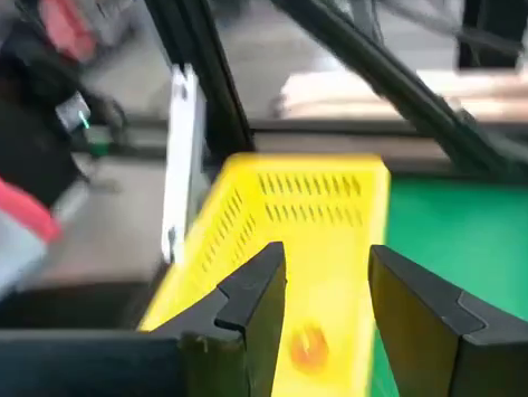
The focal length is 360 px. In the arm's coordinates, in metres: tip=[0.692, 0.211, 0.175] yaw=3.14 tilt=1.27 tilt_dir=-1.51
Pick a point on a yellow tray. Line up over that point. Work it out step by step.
Yellow tray: pixel (307, 201)
Spot straight below the gripper: (354, 372)
Error right in the image ≈ -0.019 m
Error up in the image ≈ 0.130 m
Image right, in the arm's axes = (cos(yaw), sin(yaw)) = (cos(3.14), sin(3.14)) = (-1.000, 0.002)
Image up, in the arm's axes = (-sin(yaw), cos(yaw)) = (-0.002, -1.000)
Move = error right · image right + error up · image up = -0.019 · (-1.000, 0.002) + 0.130 · (-0.002, -1.000) = (0.019, -0.130) m
Target = tip + move = (0.692, 0.211) + (0.019, -0.130) = (0.711, 0.081) m
Length of the move = √(0.019² + (-0.130)²) = 0.131 m
Lined up to begin with (within 0.02 m)? 0.131 ≥ 0.02, so no
